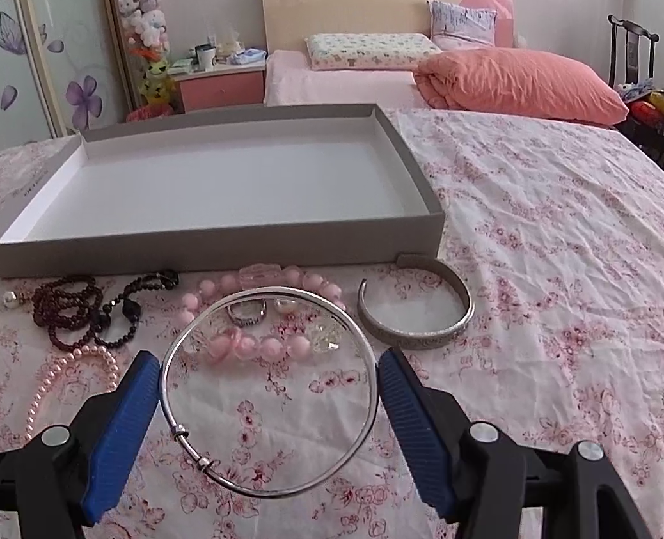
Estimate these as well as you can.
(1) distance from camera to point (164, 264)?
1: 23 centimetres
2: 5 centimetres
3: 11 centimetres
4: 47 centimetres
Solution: 1: 23 centimetres
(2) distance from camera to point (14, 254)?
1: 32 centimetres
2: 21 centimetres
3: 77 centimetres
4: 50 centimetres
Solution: 2: 21 centimetres
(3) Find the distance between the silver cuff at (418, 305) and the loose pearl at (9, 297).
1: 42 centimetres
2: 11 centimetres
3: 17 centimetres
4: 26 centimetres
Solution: 4: 26 centimetres
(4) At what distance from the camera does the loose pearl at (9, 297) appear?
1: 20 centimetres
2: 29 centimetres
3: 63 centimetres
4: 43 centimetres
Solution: 1: 20 centimetres
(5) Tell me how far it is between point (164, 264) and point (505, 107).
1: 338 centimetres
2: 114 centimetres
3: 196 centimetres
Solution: 2: 114 centimetres
